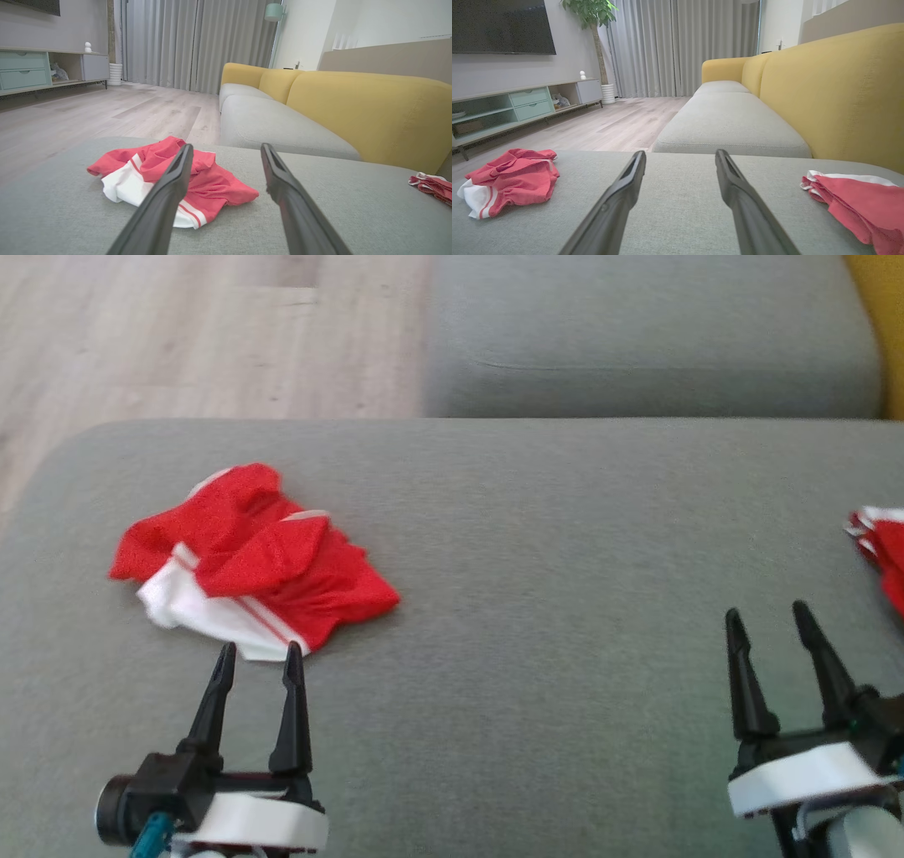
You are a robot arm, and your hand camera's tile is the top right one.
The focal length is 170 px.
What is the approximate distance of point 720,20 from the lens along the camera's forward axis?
9.982ft

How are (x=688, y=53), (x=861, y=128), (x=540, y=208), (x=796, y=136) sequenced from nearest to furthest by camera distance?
(x=540, y=208) → (x=861, y=128) → (x=796, y=136) → (x=688, y=53)

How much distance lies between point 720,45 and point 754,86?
204.4 cm

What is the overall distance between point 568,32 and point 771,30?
9.684 feet

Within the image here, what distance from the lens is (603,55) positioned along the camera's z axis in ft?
10.653

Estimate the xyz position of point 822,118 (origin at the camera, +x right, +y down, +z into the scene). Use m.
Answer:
(0.468, -0.076, 0.556)

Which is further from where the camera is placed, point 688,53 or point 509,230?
point 688,53

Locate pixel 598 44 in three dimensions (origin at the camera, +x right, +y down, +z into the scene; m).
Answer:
(-1.395, -1.677, 2.974)

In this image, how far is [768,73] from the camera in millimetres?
1229

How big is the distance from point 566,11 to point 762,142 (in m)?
3.447

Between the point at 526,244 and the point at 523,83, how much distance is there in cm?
261.4

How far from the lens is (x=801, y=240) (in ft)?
0.687

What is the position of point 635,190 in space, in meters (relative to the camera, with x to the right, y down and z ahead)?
(-0.022, 0.025, 0.089)

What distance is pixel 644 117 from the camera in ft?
7.435

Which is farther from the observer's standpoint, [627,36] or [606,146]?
[627,36]

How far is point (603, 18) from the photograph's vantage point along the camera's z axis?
2.715 meters

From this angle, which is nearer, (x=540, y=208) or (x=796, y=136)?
(x=540, y=208)

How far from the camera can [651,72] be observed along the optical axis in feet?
11.893

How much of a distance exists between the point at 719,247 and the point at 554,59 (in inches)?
124.32

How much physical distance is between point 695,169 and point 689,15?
141.75 inches

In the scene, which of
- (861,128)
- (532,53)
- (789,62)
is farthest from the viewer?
(532,53)

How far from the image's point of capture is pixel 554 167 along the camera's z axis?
1.264ft

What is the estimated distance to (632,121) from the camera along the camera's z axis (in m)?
2.109
